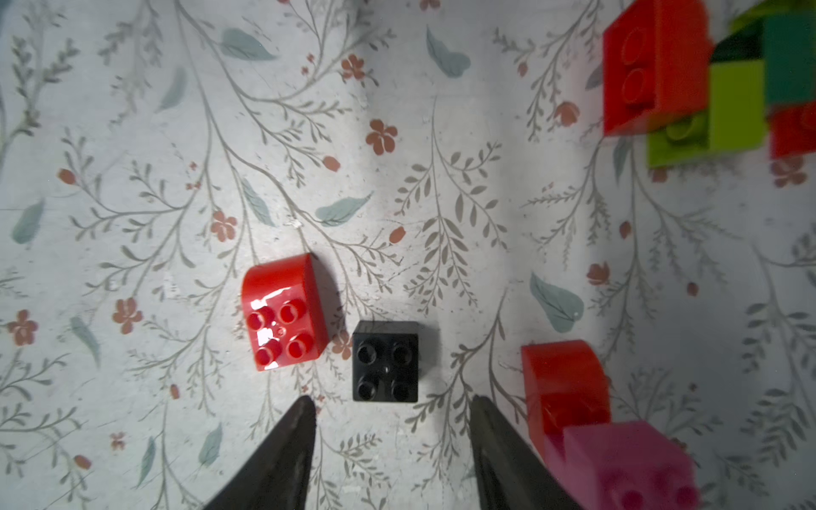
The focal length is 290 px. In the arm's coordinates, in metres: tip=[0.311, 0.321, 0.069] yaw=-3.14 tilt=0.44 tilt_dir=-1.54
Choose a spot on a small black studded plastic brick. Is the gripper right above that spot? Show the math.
Small black studded plastic brick: at (385, 361)
Where the gripper would land: (398, 364)
Gap right in the picture ~ -0.006 m
Gap up in the picture ~ 0.000 m
Picture right, in the arm's axes = (cos(yaw), sin(yaw)) = (cos(-3.14), sin(-3.14)) = (-1.000, -0.002)
Picture up, in the arm's axes = (-sin(yaw), cos(yaw)) = (0.002, -1.000)
Move = gap right * picture right + gap up * picture up = -0.006 * (-1.000, -0.002) + 0.000 * (0.002, -1.000) = (0.006, 0.000) m
Target = tip + move = (0.311, 0.321) + (0.006, 0.000) = (0.317, 0.321) m
Length of the move = sqrt(0.006**2 + 0.000**2) = 0.006 m
Lined up (within 0.02 m)? 0.006 < 0.02, so yes
